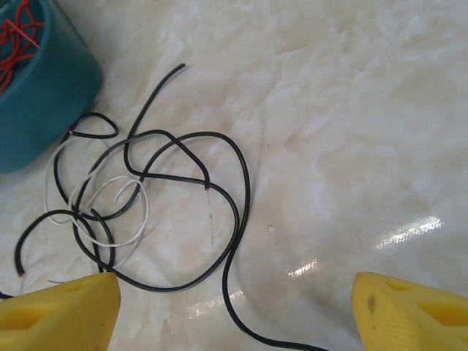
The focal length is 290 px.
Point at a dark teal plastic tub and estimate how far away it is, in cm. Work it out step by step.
Position in the image: (55, 88)
Opposite edges: (12, 81), (88, 106)
Span in the image = sqrt((88 - 12)^2 + (106 - 81)^2) = 80 px
Physical span: about 6.0 cm
Distance from the camera = focal length * physical span / span in the image = 290 * 6.0 / 80 = 21.8 cm
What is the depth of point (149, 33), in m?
0.256
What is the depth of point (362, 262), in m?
0.158
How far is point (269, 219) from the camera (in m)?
0.181
